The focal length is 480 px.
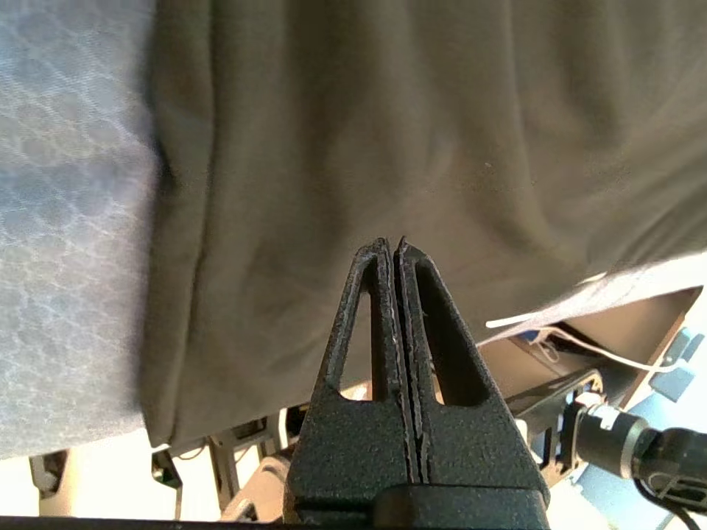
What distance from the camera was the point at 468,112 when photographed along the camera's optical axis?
175 mm

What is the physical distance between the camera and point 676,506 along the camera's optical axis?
514mm

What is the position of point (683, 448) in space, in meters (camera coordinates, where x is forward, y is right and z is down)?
(0.510, 0.354, 0.198)

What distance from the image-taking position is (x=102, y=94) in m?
0.107

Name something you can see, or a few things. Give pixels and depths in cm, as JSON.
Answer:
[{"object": "garment", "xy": [393, 132], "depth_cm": 15.6}]

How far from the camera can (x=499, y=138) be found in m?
0.191

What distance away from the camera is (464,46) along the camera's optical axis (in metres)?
0.155

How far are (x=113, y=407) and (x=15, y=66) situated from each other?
11.5 cm

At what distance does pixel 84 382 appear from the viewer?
150mm

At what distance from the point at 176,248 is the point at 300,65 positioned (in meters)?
0.061

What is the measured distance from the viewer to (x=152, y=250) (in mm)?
132

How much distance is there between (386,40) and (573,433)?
1.910 ft

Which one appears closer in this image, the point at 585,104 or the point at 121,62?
the point at 121,62

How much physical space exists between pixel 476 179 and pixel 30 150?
6.23 inches

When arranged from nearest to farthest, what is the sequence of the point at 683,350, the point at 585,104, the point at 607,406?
the point at 585,104 → the point at 607,406 → the point at 683,350

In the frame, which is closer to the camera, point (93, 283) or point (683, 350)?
point (93, 283)

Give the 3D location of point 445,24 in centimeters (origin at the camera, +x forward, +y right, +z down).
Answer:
(14.9, 2.8, -7.4)

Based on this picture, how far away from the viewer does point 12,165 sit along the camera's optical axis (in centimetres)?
10.6
